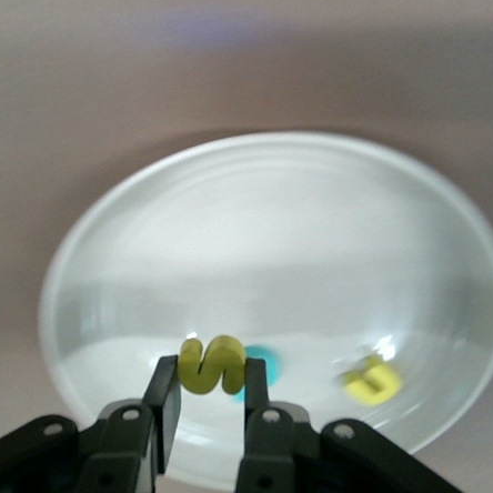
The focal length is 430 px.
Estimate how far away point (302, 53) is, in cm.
15.6
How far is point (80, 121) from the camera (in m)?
0.168
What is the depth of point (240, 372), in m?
0.150
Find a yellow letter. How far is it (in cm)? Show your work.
Location: (371, 382)
Opposite edges: (359, 370), (389, 399)
Size in the image = √((389 − 359)² + (399 − 370)²) = 42 px
Physical size ≈ 2.2 cm
Distance from the camera = focal length × physical size ÷ size in the image = 430 × 2.2 ÷ 42 = 22.5 cm
